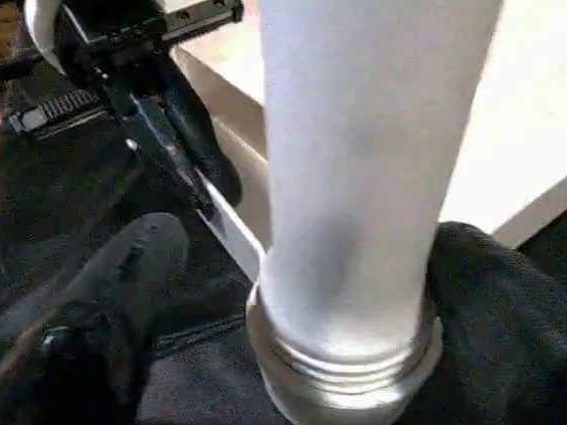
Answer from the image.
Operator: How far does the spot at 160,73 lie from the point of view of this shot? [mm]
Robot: Approx. 191 mm.
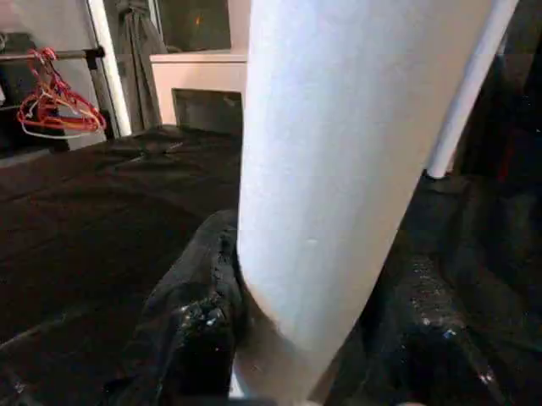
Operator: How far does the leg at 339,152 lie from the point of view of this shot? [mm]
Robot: Approx. 61 mm.
